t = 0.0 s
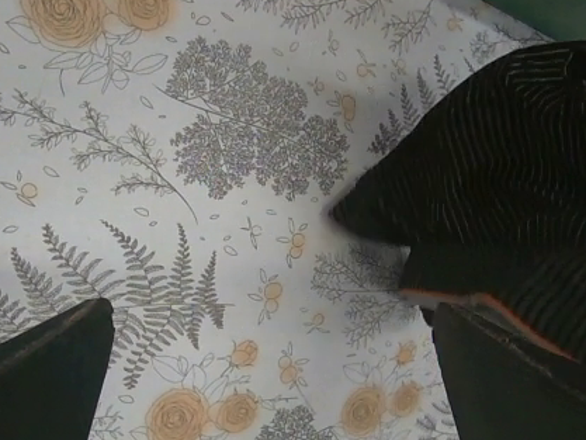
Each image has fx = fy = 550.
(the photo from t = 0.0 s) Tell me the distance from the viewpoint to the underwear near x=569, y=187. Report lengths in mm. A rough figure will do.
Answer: Approximately 260 millimetres.
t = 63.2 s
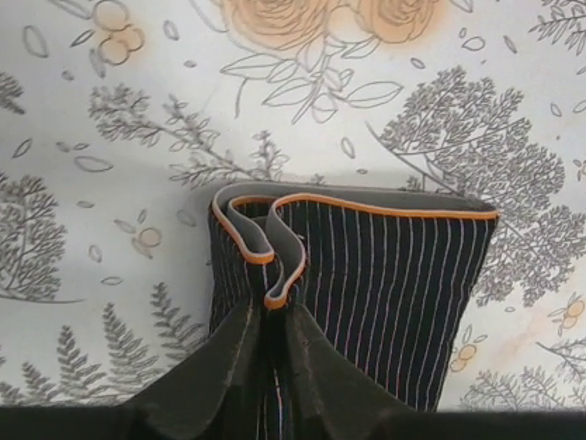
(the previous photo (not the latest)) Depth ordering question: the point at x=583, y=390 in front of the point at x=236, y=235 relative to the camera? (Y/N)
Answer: Y.
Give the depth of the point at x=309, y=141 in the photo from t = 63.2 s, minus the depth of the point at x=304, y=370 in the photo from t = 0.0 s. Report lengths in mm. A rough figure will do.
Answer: -179 millimetres.
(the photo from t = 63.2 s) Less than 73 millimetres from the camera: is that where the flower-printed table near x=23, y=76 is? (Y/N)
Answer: N.
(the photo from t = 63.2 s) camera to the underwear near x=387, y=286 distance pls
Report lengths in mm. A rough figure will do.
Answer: Approximately 207 millimetres.
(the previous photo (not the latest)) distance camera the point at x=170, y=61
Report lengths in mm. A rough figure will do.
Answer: Approximately 304 millimetres.
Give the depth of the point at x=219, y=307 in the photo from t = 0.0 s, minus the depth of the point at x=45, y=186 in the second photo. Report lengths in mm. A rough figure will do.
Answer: 162 millimetres.
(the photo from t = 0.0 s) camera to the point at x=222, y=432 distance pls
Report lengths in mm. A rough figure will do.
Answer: Approximately 346 millimetres.
